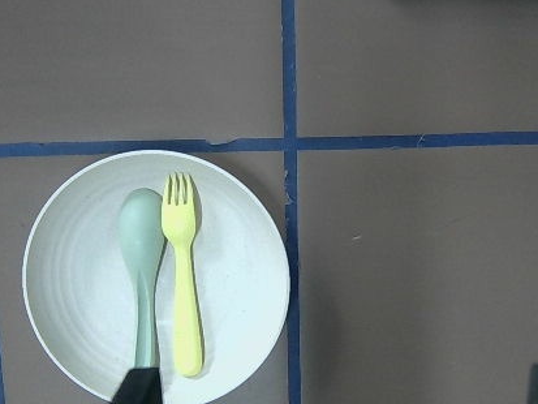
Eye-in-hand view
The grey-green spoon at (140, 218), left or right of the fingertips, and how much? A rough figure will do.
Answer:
left 137 mm
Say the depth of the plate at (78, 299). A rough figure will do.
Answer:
474 mm
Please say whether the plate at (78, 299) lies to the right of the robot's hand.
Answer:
nope
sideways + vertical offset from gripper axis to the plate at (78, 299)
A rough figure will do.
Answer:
left 190 mm, down 76 mm
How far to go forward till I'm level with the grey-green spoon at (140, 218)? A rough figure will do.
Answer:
296 mm
